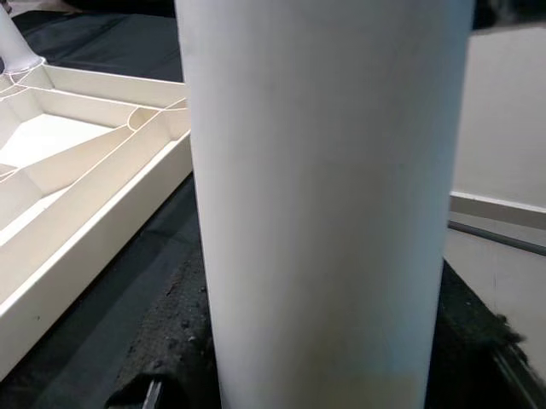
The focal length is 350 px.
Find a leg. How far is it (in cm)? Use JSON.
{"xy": [324, 214], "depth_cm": 5.3}
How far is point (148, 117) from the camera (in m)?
0.306
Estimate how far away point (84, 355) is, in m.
0.186
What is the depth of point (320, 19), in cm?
4.5
